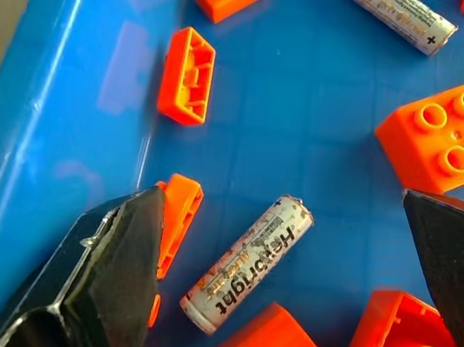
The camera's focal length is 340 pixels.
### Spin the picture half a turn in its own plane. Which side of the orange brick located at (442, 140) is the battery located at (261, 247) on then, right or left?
right

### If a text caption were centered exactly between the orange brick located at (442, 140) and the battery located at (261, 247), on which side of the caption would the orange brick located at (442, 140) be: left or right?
right

